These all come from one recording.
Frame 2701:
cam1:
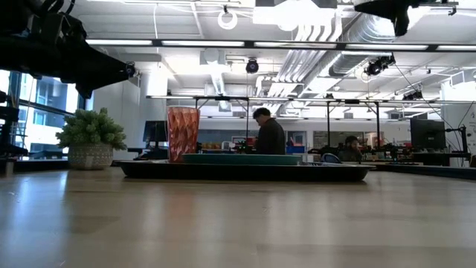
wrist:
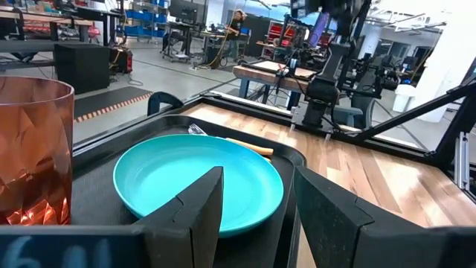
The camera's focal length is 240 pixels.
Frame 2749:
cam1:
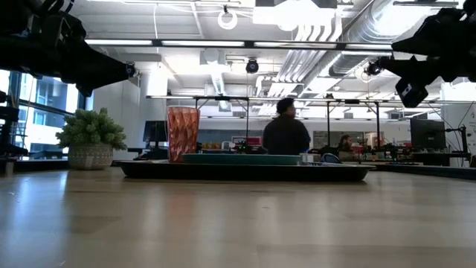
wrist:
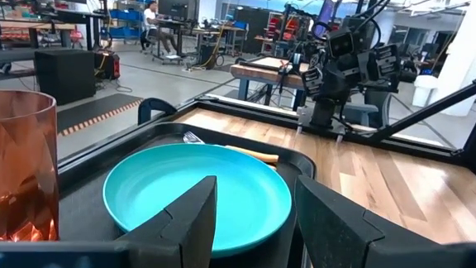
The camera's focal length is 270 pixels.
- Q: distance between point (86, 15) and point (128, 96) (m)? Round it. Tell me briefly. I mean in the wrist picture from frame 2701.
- Approximately 1.3 m.
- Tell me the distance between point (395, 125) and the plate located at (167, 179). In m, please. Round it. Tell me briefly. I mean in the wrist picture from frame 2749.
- Looks like 0.6 m.
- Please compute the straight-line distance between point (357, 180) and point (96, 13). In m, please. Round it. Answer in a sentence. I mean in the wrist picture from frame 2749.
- It's about 4.4 m.
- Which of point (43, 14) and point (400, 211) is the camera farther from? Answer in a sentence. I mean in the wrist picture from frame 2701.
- Point (43, 14) is further.
